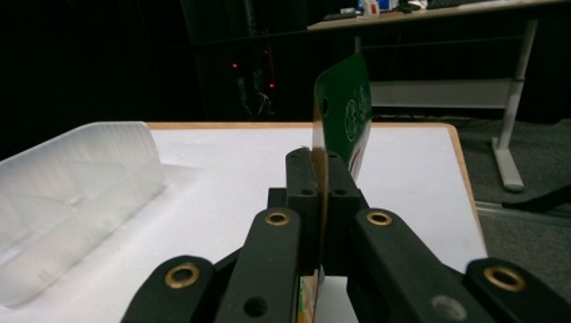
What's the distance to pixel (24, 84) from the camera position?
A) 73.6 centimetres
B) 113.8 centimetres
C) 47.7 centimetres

B

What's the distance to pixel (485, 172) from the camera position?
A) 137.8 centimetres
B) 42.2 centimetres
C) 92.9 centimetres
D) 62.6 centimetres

A

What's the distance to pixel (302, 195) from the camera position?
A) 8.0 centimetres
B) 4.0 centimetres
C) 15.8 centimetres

A

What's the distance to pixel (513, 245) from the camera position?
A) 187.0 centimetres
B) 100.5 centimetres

B

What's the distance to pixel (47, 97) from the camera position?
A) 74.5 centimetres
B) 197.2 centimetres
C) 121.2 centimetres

C

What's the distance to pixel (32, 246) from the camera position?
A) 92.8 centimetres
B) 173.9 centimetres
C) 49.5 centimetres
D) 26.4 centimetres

D

